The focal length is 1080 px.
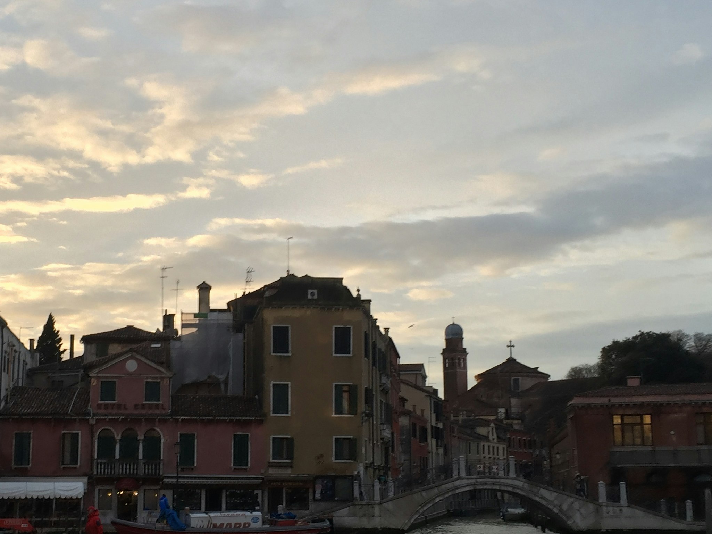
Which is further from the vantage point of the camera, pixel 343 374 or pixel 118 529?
pixel 343 374

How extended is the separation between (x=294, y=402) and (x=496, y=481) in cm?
889

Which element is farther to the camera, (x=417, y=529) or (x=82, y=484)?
(x=417, y=529)

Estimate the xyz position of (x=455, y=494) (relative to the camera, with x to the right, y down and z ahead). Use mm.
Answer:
(4207, 9723, 46451)

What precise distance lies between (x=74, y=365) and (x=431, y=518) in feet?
73.4

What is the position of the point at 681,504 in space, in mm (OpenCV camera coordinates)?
(14453, 10616, 49685)

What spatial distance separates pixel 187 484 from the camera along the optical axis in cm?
4286

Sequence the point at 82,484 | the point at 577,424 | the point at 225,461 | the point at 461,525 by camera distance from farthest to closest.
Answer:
1. the point at 461,525
2. the point at 577,424
3. the point at 225,461
4. the point at 82,484

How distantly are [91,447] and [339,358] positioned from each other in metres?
10.9

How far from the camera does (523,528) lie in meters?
60.7

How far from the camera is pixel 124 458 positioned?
139 ft

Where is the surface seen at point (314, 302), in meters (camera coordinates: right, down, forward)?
(-1.79, 1.50, 45.63)

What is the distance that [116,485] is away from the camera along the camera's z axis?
42214mm

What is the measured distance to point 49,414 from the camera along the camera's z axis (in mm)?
41795

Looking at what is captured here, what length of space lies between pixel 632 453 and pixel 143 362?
22.5m

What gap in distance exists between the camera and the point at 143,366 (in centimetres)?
4311

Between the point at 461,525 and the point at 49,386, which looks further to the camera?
the point at 461,525

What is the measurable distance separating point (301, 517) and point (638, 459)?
54.8 ft

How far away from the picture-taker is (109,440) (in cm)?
4257

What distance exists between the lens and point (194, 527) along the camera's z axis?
124 ft

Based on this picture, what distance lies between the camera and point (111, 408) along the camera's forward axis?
140 ft

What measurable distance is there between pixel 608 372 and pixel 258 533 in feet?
155

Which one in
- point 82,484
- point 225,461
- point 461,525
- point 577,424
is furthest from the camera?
point 461,525
